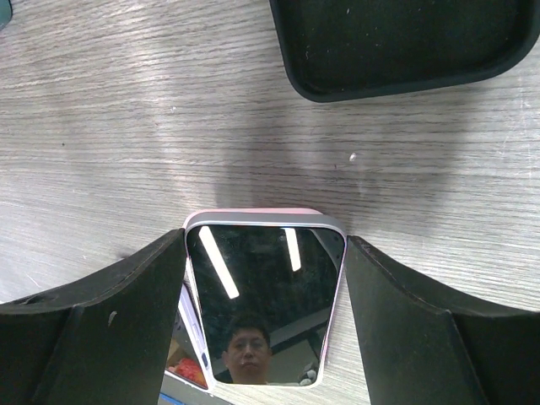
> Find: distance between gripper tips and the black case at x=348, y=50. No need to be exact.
About 8 cm from the black case at x=348, y=50.
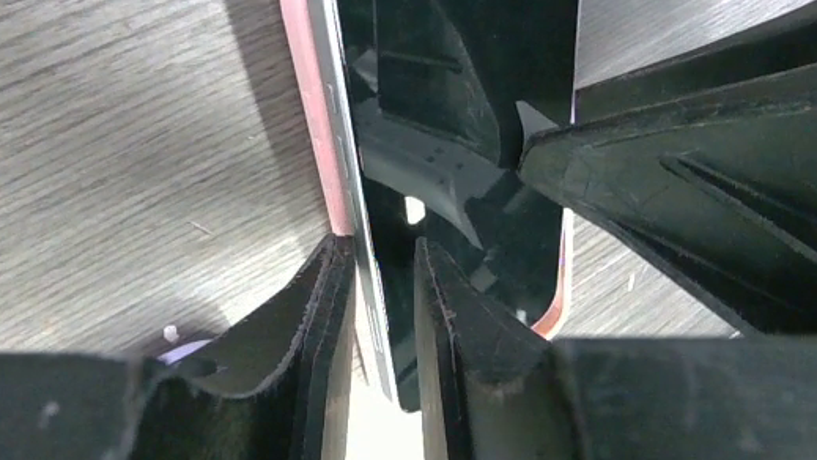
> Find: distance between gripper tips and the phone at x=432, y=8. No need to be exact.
About 6 cm from the phone at x=432, y=8.
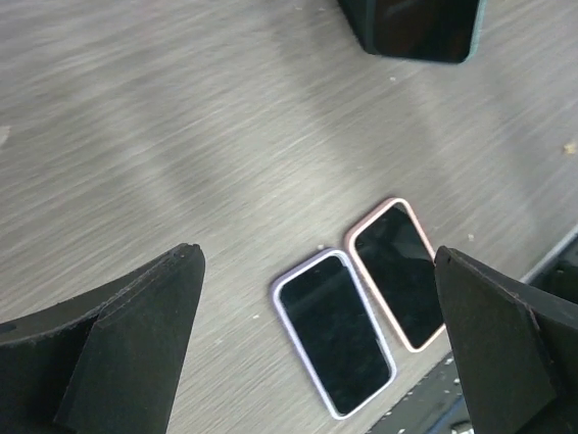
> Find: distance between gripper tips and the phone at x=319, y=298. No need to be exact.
About 21 cm from the phone at x=319, y=298.
